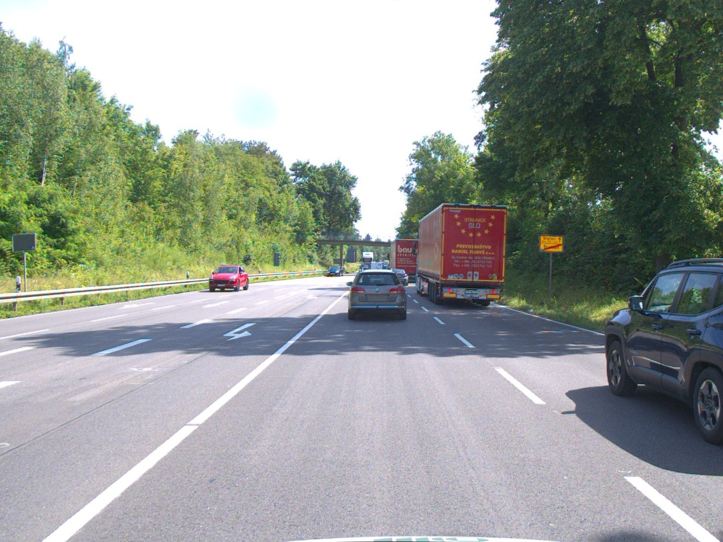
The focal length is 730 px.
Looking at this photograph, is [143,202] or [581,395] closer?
[581,395]

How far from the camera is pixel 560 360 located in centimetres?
1239

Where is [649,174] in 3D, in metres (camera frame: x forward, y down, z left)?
(21.79, -2.80, -8.72)

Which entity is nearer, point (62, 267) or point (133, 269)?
point (62, 267)

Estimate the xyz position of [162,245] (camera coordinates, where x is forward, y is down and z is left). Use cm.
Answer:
(6355, -209, 1708)

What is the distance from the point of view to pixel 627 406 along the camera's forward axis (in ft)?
27.4

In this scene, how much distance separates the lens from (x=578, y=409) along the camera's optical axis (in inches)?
317

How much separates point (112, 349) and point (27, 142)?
33470mm

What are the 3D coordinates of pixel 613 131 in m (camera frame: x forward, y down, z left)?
(21.89, -4.05, -7.67)

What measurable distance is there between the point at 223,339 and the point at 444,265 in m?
13.8

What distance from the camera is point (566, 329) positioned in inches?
752

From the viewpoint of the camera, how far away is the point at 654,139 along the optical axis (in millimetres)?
21148

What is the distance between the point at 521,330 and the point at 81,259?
3314cm

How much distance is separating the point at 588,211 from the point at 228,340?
88.9 feet

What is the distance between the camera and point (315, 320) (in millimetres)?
21703

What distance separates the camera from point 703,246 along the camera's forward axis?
2076 centimetres

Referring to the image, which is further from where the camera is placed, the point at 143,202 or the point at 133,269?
the point at 143,202

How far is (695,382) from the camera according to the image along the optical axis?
707cm

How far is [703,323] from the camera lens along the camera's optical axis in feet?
22.8

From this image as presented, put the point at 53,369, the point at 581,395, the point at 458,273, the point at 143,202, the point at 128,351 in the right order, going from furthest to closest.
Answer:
the point at 143,202 → the point at 458,273 → the point at 128,351 → the point at 53,369 → the point at 581,395

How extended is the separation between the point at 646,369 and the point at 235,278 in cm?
4328

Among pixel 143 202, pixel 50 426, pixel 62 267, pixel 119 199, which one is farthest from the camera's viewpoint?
pixel 143 202

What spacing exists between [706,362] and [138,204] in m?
63.5
